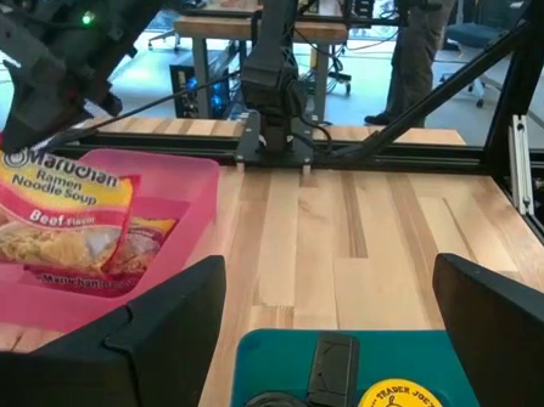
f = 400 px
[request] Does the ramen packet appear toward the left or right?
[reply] left
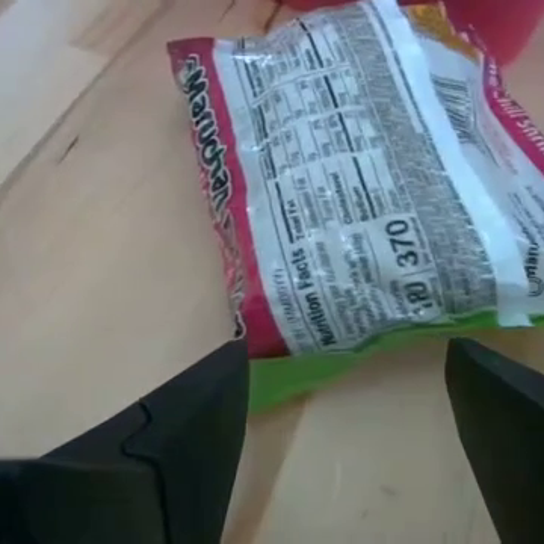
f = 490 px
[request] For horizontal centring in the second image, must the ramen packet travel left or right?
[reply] left
